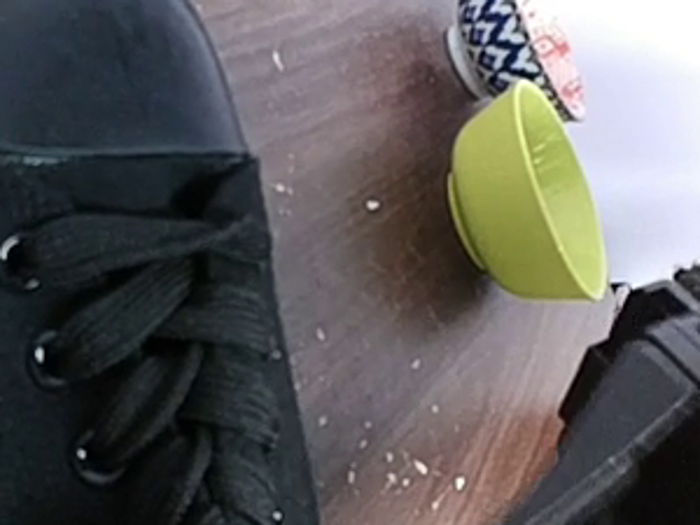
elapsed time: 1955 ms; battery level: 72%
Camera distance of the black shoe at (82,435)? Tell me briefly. Maybe 11.4 cm.
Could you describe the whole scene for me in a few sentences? A black shoe with thick black laces fills the left side of the view, while a lime-green bowl sits to the right with a blue, white and red patterned bowl just beyond it. They are on a brown wood-grain surface dotted with pale crumbs or specks, next to a bright white area. A dark, ridged object pokes in at the lower right corner.
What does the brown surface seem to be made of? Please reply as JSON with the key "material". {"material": "wood or a wood-look laminate"}
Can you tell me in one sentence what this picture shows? A black lace-up shoe, a lime-green bowl and a patterned bowl are on a brown wood-look surface scattered with small pale specks.
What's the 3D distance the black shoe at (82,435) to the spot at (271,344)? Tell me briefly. Roughly 4.0 cm.
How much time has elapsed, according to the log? The elapsed time is 1955 ms.
